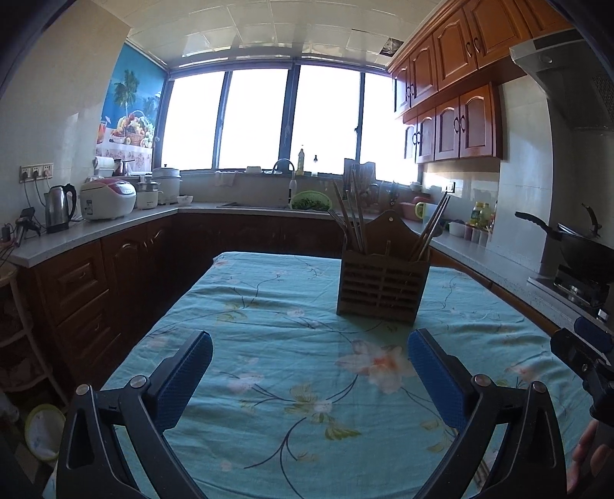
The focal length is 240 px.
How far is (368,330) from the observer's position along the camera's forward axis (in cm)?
35.3

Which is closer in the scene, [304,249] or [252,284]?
[252,284]

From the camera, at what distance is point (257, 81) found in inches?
66.55

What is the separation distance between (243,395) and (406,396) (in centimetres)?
17.9

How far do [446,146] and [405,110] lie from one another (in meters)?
0.579

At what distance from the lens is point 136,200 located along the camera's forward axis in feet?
4.048

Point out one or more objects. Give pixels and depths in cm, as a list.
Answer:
- tabletop (269, 307): 39.9 cm
- wooden utensil holder (382, 286): 36.7 cm

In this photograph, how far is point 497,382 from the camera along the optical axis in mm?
219

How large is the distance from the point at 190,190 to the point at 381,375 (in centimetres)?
206.1

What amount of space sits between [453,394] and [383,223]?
0.368 m

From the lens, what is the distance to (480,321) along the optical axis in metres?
0.372

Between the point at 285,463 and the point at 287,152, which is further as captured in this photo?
the point at 287,152

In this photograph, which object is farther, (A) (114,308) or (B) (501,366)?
(A) (114,308)

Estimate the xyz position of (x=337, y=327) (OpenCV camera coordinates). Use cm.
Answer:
(4.2, 10.1, 35.7)

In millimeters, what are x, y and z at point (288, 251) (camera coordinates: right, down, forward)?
(-135, -68, 1453)

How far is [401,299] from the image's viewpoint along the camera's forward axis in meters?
0.366

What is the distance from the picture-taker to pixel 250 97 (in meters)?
1.741

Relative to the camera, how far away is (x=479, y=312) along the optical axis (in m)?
0.417
